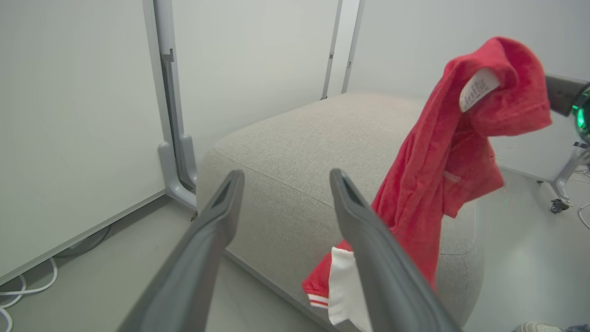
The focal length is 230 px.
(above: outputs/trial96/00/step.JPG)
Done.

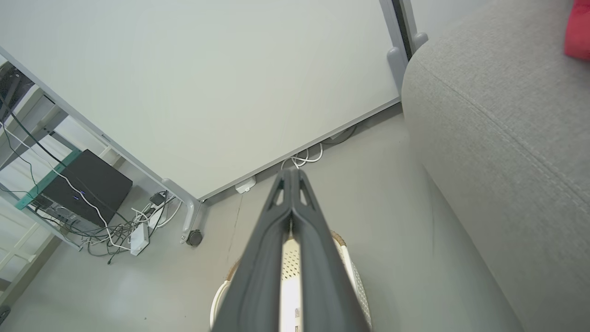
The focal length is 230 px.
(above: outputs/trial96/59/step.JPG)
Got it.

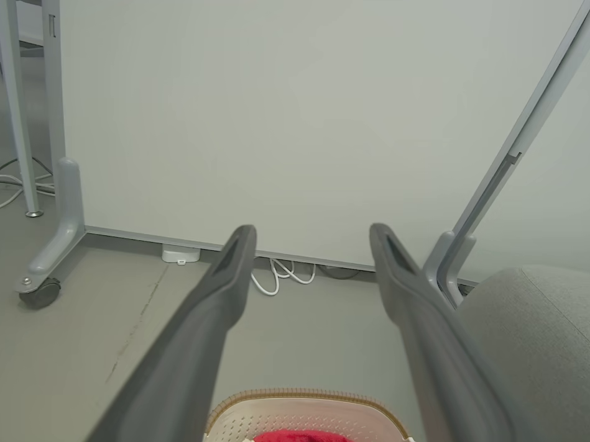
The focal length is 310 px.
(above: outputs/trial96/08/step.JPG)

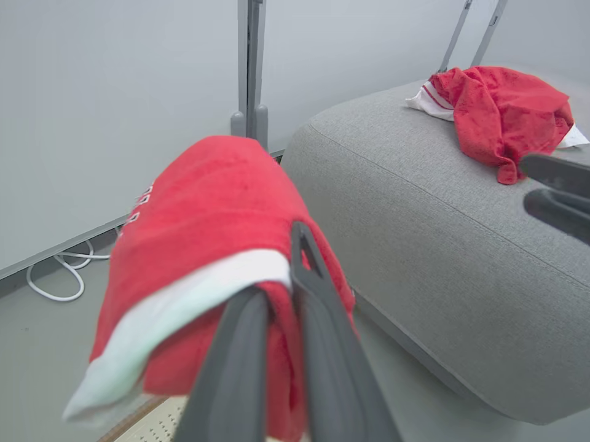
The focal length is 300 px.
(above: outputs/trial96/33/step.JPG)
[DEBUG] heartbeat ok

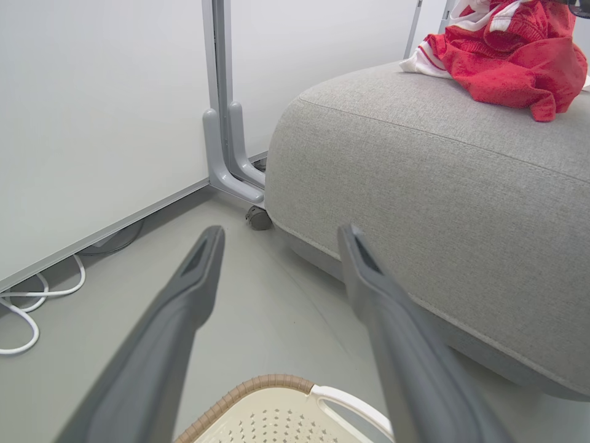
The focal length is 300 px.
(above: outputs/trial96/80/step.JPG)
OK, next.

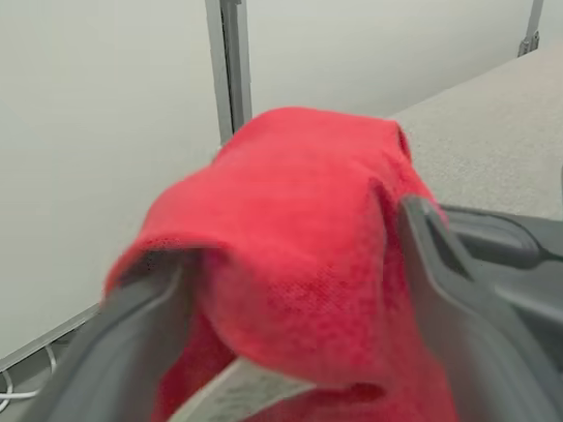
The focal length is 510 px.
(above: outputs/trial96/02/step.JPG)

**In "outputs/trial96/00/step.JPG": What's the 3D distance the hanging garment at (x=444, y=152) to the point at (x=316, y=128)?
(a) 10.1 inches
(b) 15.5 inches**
(b) 15.5 inches

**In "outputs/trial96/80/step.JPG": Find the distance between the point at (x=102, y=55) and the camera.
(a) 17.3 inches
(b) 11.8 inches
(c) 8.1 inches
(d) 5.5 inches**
(a) 17.3 inches

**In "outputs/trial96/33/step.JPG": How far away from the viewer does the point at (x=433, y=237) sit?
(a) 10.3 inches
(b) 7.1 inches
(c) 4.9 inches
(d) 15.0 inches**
(d) 15.0 inches

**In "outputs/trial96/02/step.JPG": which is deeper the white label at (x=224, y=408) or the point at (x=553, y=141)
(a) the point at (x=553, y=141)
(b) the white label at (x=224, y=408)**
(a) the point at (x=553, y=141)

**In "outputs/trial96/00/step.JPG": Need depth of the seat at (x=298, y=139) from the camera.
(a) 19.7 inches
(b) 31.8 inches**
(a) 19.7 inches

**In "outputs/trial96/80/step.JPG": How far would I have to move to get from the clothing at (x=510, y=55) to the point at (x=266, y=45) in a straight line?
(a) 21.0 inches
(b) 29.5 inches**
(a) 21.0 inches

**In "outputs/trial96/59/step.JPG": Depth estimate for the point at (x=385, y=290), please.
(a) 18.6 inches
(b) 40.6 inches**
(a) 18.6 inches

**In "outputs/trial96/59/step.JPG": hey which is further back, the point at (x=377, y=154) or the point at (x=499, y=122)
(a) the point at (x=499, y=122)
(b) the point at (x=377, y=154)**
(b) the point at (x=377, y=154)

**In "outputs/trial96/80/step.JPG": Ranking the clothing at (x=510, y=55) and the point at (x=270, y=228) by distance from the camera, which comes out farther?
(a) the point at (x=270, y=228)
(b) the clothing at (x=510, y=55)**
(a) the point at (x=270, y=228)

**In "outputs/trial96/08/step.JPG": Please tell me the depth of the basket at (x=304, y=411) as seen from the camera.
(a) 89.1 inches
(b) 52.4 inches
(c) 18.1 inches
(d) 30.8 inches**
(c) 18.1 inches

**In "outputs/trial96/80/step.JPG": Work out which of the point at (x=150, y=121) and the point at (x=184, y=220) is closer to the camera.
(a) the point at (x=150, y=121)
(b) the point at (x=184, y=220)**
(a) the point at (x=150, y=121)

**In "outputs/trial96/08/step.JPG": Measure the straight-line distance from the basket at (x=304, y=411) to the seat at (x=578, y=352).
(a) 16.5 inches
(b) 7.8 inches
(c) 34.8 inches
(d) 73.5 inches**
(a) 16.5 inches

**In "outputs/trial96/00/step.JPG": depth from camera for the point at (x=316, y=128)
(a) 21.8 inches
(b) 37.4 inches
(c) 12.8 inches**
(a) 21.8 inches

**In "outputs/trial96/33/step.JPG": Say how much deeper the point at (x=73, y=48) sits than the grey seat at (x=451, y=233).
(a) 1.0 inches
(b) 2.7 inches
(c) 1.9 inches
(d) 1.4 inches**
(b) 2.7 inches

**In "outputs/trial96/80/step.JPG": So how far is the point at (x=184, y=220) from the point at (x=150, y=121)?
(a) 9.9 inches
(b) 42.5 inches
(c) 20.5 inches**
(a) 9.9 inches

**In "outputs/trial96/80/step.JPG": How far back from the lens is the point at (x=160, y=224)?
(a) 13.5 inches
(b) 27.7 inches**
(b) 27.7 inches

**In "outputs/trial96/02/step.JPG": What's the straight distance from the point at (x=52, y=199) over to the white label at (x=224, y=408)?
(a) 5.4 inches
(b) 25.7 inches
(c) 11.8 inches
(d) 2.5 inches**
(b) 25.7 inches

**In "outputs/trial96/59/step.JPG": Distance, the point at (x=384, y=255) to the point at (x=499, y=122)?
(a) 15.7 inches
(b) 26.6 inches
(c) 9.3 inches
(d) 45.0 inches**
(a) 15.7 inches

